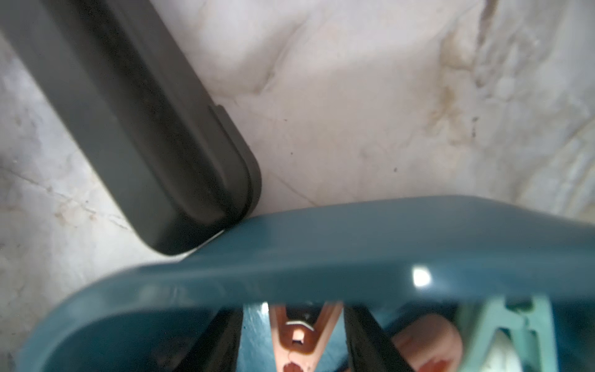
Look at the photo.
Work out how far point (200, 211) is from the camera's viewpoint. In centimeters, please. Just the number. 6.3
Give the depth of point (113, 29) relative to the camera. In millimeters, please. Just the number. 66
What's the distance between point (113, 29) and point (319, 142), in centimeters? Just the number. 7.7
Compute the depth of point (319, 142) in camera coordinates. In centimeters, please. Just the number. 8.8
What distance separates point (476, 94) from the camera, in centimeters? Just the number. 7.5
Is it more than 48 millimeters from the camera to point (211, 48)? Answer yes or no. yes
